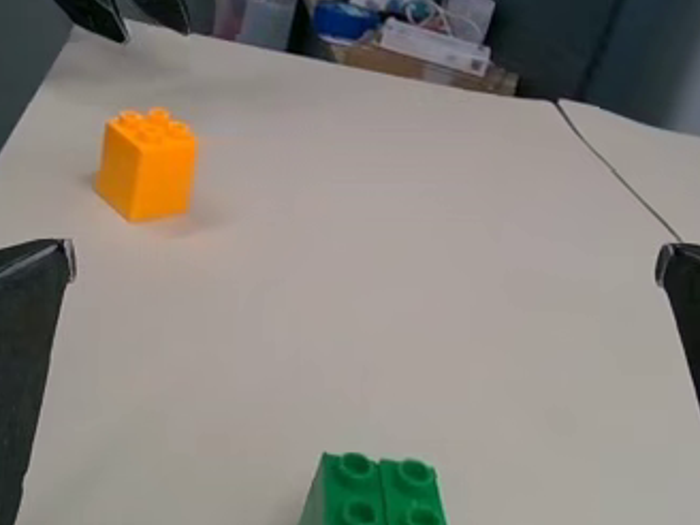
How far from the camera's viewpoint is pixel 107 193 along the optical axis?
14.60 inches

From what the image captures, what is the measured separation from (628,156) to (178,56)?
341 mm

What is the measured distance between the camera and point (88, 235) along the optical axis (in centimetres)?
34.8

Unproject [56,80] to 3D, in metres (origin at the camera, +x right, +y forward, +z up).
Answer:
(-0.170, 0.474, 0.106)

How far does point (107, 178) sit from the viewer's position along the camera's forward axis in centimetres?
36.9

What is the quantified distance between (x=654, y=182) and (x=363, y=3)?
42.65 inches

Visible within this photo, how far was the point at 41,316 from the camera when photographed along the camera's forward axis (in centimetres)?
9.1

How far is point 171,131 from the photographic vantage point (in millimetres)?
361

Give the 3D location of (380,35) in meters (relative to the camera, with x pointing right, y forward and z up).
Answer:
(0.049, 1.336, 0.366)

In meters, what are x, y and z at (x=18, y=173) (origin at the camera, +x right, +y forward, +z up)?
(-0.152, 0.376, 0.041)

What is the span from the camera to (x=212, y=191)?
1.340ft

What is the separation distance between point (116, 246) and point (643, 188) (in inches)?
15.02

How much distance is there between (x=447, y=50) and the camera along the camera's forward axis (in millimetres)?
1350

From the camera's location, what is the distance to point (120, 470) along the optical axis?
9.55 inches

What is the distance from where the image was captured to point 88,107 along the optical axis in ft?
1.480
